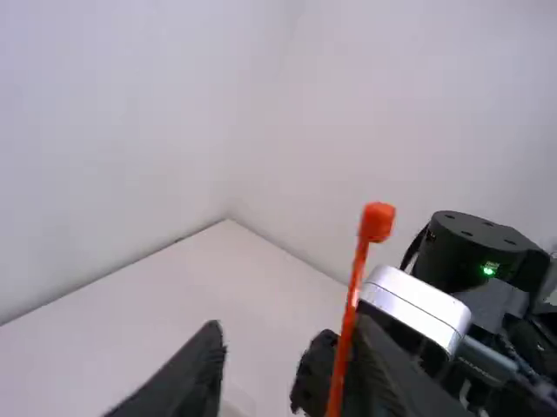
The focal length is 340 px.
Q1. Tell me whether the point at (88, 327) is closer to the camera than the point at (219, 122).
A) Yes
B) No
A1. A

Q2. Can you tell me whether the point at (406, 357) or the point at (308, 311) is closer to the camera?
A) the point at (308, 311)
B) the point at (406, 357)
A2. B

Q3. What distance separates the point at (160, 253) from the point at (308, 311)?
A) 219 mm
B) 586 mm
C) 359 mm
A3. C

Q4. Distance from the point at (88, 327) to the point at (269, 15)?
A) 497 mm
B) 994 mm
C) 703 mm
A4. C

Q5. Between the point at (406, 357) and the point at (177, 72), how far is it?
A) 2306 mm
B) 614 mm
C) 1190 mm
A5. B

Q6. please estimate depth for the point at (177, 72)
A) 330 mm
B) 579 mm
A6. B

